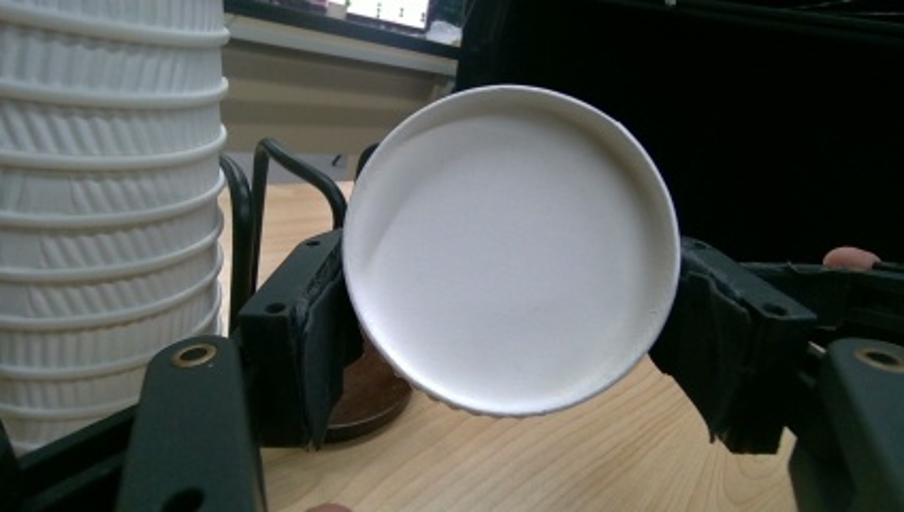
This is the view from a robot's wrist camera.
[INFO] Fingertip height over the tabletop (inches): 6
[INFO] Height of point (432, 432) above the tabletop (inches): 0
